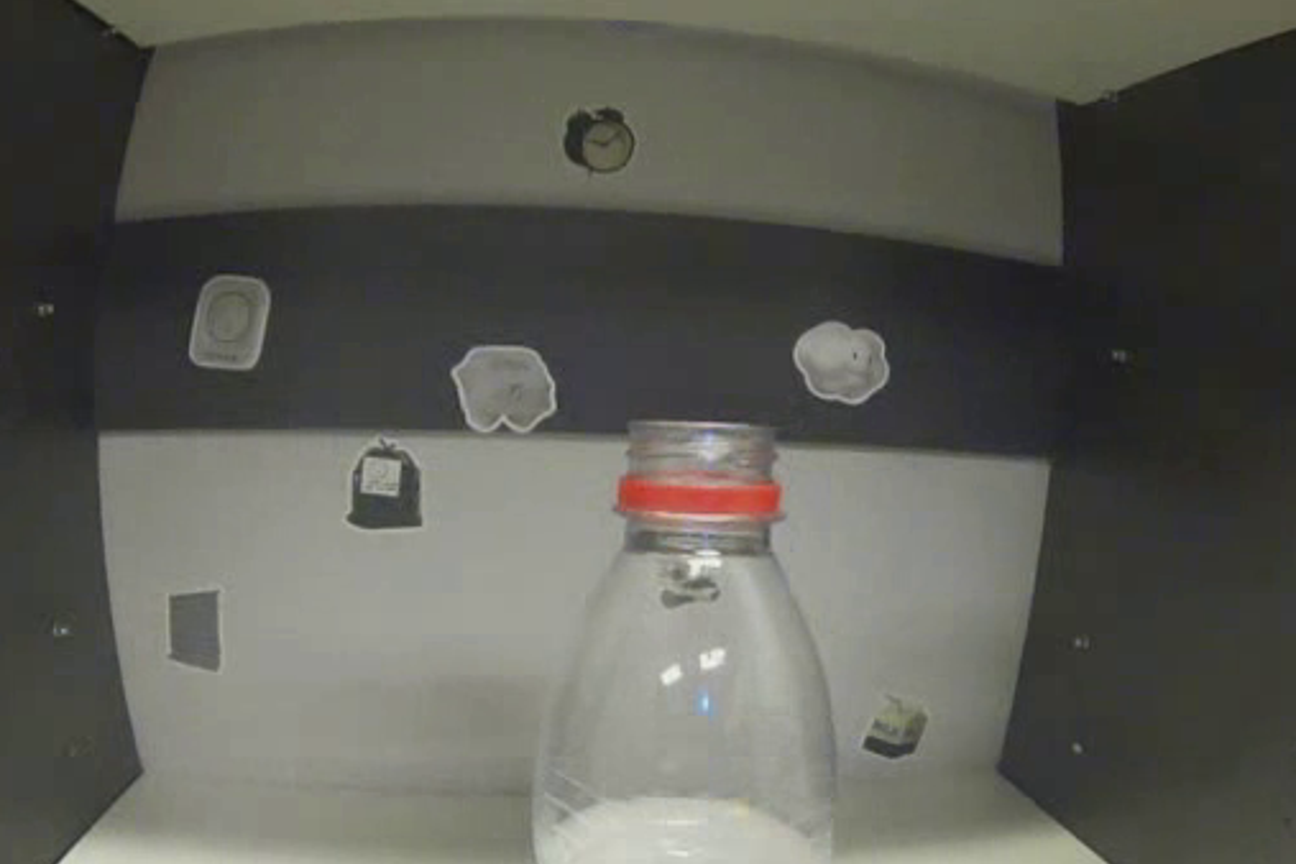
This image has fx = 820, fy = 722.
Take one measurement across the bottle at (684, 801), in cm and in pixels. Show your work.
True size ≈ 5.5 cm
Opposite edges: (535, 801), (832, 801)
Apparent size = 832 − 535 = 297 px
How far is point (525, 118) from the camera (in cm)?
32.5
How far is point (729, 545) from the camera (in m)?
0.139
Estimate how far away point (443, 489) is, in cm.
35.5
